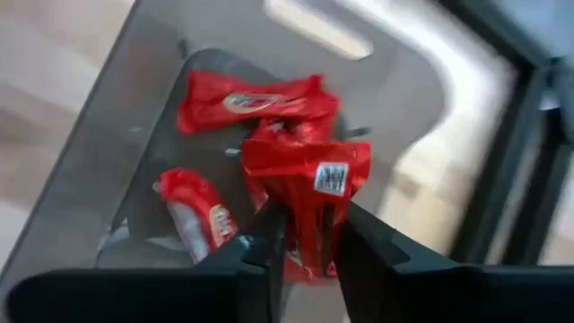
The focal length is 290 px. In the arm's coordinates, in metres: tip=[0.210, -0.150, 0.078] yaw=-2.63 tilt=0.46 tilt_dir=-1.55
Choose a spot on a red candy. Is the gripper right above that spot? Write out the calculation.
Red candy: pixel (309, 183)
Where the gripper would land: (270, 194)
Offset right in the picture ≈ -0.009 m, ignoring height (the point only appears right of the landing spot because of the viewpoint)
Offset up in the picture ≈ 0.011 m
Picture right, in the arm's axes = (cos(yaw), sin(yaw)) = (cos(-2.63), sin(-2.63)) = (-0.872, -0.490)
Picture up, in the arm's axes = (-sin(yaw), cos(yaw)) = (0.490, -0.872)
Move = offset right × picture right + offset up × picture up = -0.009 × (-0.872, -0.490) + 0.011 × (0.490, -0.872) = (0.013, -0.005) m
Goal = tip + move = (0.210, -0.150) + (0.013, -0.005) = (0.223, -0.155) m
Distance to move = √(0.013² + (-0.005)²) = 0.014 m
Lined up (within 0.02 m)? 0.014 < 0.02, so yes
